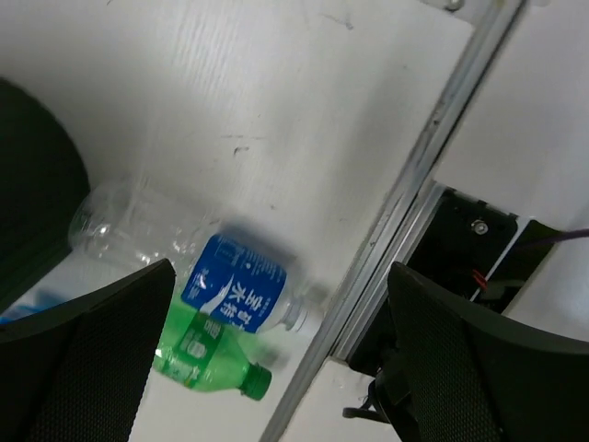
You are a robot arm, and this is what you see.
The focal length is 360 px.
the surface at (x=101, y=252) z-depth (inches) = 13.3
the green bottle @ (x=207, y=364) z-depth (inches) = 12.3
the blue-labelled bottle @ (x=235, y=286) depth value (inches) = 10.9
the surface at (x=164, y=145) depth (inches) = 11.6
